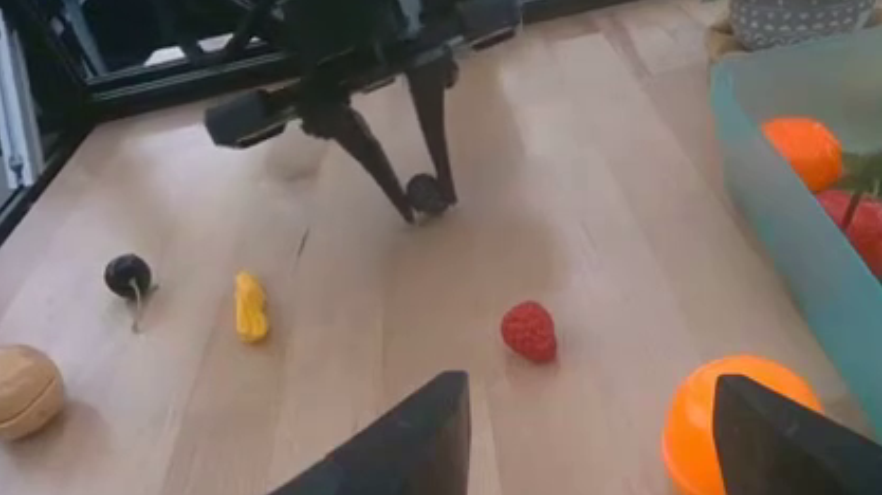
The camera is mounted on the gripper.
Operator: Is the red strawberry near [525, 324]'s width under 10 mm?
A) Yes B) No
Robot: B) No
Operator: Work out how far the orange fruit near [690, 441] is from the camera's viewpoint.
A) 227 mm B) 446 mm
Robot: A) 227 mm
Operator: Between the red strawberry near [525, 324] and the orange fruit near [690, 441], how far is it?
A) 200 mm B) 101 mm
Robot: B) 101 mm
Operator: What is the depth value of the red strawberry near [525, 324]?
A) 304 mm B) 1415 mm C) 656 mm
Robot: A) 304 mm
